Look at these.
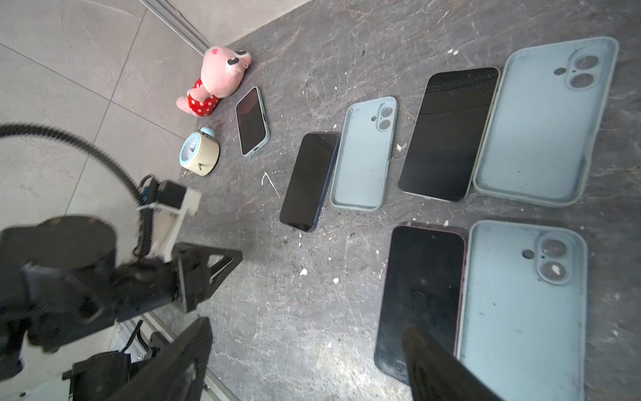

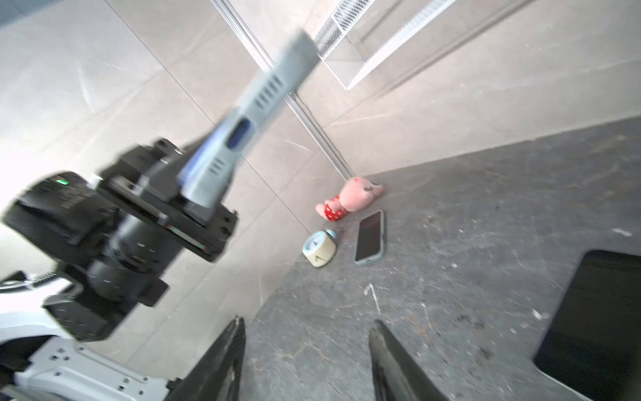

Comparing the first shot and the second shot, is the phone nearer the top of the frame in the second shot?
no

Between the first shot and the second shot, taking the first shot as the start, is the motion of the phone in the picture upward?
no

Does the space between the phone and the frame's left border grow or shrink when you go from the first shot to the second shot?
grow

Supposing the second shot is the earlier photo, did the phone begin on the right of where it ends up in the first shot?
yes

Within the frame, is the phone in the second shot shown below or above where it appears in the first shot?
below

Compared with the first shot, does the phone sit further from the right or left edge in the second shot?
left

